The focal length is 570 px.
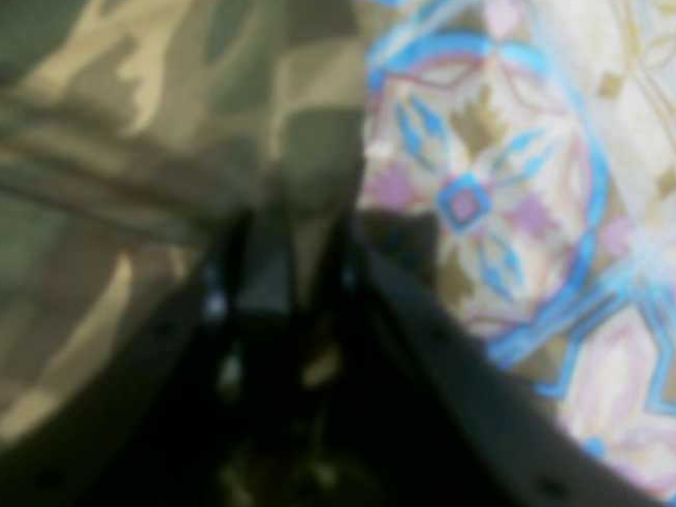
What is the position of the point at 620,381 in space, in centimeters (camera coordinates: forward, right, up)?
(18.1, 8.8, -4.0)

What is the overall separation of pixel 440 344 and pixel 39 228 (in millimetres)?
93

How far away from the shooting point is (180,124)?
0.413 feet

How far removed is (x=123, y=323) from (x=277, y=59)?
0.07 meters

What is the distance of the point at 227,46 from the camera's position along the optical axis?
127mm

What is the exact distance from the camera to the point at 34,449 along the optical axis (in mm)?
60

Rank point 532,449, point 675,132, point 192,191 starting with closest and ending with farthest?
1. point 532,449
2. point 192,191
3. point 675,132

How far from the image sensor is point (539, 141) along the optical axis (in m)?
0.17

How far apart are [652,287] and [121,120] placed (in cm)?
16.0

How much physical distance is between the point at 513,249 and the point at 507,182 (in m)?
0.02

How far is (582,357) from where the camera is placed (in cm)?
17.7

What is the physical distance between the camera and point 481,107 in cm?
15.9

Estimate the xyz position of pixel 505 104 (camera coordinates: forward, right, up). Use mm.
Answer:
(161, 45, 41)

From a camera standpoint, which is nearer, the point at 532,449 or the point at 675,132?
the point at 532,449

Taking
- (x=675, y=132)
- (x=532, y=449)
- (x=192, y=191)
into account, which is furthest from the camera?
(x=675, y=132)

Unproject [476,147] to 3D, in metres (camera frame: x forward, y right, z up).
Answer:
(0.161, 0.038, 0.029)

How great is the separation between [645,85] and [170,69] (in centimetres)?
13.3

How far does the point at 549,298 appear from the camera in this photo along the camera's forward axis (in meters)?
0.17

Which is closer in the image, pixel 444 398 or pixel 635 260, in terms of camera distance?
pixel 444 398

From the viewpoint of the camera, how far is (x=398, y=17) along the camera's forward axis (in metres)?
0.15

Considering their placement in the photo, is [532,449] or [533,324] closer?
[532,449]

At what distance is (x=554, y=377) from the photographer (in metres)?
0.18

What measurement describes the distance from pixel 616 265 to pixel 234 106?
0.12m
